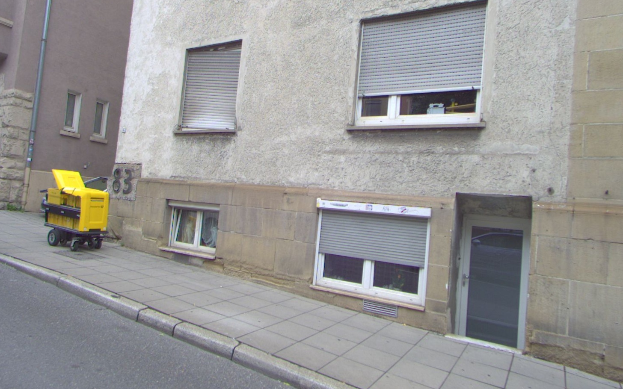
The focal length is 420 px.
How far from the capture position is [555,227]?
5.05 meters

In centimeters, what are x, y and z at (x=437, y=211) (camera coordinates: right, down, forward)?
(168, 21, 573)

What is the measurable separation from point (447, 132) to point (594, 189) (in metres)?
1.81

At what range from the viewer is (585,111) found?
5.08m

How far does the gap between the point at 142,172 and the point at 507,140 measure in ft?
23.0

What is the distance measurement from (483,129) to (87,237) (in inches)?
287

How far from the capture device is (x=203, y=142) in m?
8.10

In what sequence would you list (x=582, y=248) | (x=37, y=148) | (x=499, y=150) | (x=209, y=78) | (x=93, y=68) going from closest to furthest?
(x=582, y=248) → (x=499, y=150) → (x=209, y=78) → (x=37, y=148) → (x=93, y=68)

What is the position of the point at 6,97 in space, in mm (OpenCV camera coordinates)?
(-8982, -2744, 12133)

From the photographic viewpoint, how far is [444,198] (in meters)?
5.77

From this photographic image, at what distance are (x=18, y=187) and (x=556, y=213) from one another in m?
13.5

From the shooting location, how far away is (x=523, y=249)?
5.98 meters

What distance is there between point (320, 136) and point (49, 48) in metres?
10.7

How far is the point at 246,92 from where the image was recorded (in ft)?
25.1

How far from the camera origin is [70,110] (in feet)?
44.6

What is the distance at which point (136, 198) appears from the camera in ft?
28.8

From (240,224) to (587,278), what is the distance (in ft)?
16.5

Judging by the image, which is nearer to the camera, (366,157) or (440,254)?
(440,254)

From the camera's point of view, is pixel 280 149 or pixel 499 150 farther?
pixel 280 149

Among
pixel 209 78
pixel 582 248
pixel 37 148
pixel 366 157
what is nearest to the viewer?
pixel 582 248

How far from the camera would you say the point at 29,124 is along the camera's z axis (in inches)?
486

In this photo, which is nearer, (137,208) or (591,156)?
(591,156)

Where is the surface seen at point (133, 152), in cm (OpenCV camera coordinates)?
(-390, -88, 912)
